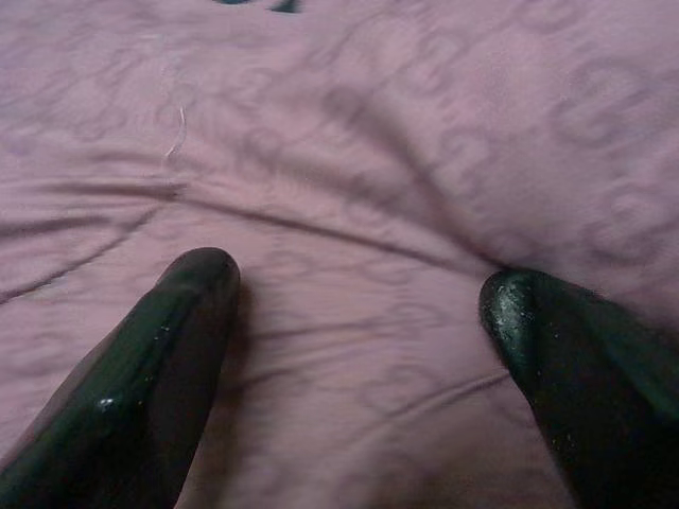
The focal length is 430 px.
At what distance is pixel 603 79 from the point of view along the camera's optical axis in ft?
0.27

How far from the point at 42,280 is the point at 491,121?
0.11 m

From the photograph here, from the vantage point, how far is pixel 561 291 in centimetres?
8.1

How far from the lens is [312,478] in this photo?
0.287 ft

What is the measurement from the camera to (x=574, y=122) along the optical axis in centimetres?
8.2

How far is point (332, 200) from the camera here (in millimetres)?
106

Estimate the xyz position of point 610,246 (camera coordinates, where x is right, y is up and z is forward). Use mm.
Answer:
(51, 1, 82)

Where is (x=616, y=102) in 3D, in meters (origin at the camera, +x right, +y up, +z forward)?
(0.052, 0.028, 0.081)

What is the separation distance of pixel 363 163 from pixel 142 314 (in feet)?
0.19

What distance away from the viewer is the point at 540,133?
0.08 m

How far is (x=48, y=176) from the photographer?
11.9 centimetres

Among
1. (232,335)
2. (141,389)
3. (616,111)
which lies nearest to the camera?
(141,389)

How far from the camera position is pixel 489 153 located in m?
0.09

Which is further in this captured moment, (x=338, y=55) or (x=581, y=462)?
(x=338, y=55)

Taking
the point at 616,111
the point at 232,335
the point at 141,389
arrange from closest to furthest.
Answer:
1. the point at 141,389
2. the point at 616,111
3. the point at 232,335

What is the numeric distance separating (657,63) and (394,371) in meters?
0.08

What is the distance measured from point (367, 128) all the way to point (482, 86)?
2.6cm

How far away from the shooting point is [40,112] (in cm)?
12.9

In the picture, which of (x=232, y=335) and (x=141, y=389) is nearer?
(x=141, y=389)

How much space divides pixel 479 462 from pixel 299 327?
0.153 ft

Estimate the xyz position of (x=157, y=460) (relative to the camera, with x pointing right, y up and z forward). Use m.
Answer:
(-0.027, -0.030, 0.063)

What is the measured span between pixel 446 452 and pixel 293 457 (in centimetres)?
3.1
